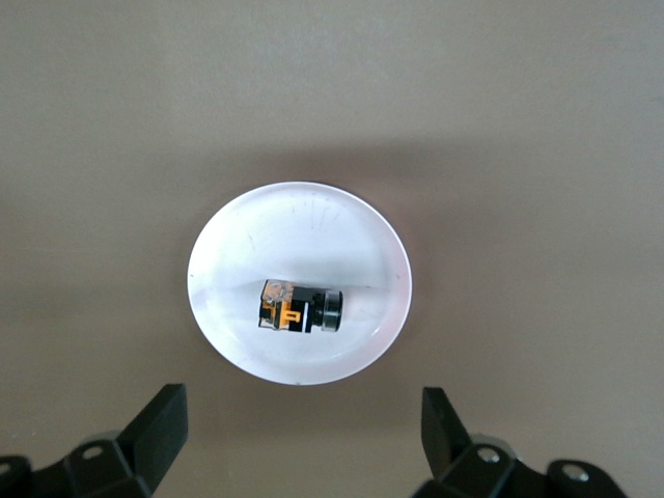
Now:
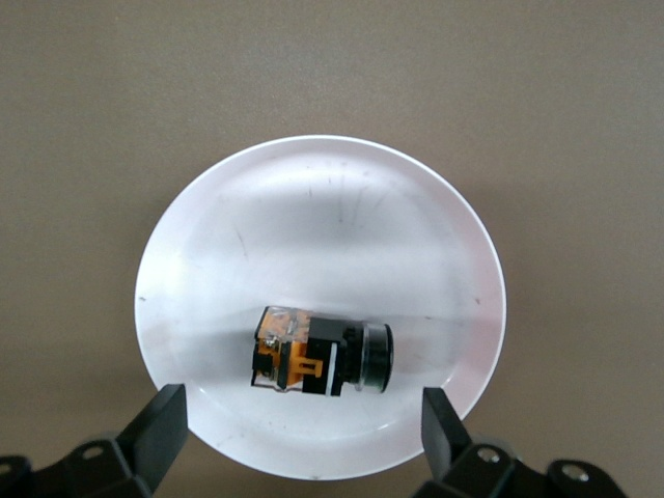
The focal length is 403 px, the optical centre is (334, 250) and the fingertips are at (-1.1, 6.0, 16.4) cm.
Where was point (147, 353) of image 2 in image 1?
[194, 307]
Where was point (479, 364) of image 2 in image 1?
[397, 317]
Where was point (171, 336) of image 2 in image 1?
[208, 297]
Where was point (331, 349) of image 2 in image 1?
[304, 305]
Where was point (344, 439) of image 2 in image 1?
[315, 359]
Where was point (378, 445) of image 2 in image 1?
[336, 363]
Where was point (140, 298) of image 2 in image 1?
[190, 275]
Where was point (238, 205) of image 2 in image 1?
[249, 219]
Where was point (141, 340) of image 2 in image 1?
[191, 300]
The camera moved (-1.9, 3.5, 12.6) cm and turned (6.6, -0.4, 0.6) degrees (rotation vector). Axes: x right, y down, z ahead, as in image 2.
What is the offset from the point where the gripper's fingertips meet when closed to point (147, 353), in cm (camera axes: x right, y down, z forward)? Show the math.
Match in image 1: (194, 307)
Lens distortion: small
Corrected for the turn = (194, 307) rotated by (-6.6, 0.4, -0.6) degrees = (195, 357)
Shift in x = 195 - 147 = 48 px
Pixels from centre = 195 - 334 = -139 px
Depth = (focal length × move right - pixels from centre × move ahead) / shift = (403 × (-1.9) - (-139) × 12.6) / 48 = (-765.7 - (-1751.4)) / 48 = 985.7 / 48 = 20.5 cm
Right of the camera = (x - centre x) × depth / focal length = (147 - 334) × 20.5 / 403 = -9.5 cm
Down from the camera = (y - centre y) × depth / focal length = (353 - 250) × 20.5 / 403 = 5.2 cm
Offset = (right, down, depth) - fingertips = (-9.5, 5.2, 20.5) - (-1.1, 6.0, 16.4) = (-8.4, -0.8, 4.1) cm
Between the fingers? no
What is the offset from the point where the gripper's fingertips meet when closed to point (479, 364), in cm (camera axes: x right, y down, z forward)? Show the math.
Match in image 1: (397, 317)
Lens distortion: small
Corrected for the turn = (397, 317) rotated by (-6.6, 0.4, -0.6) degrees = (403, 365)
Shift in x = 403 - 479 = -76 px
Pixels from centre = 403 - 334 = 69 px
Depth = (focal length × move right - pixels from centre × move ahead) / shift = (403 × (-1.9) - 69 × 12.6) / (-76) = (-765.7 - 869.4) / (-76) = -1635.1 / (-76) = 21.5 cm
Right of the camera = (x - centre x) × depth / focal length = (479 - 334) × 21.5 / 403 = 7.7 cm
Down from the camera = (y - centre y) × depth / focal length = (364 - 250) × 21.5 / 403 = 6.1 cm
Offset = (right, down, depth) - fingertips = (7.7, 6.1, 21.5) - (-1.1, 6.0, 16.4) = (8.8, 0.1, 5.1) cm
Between the fingers? no
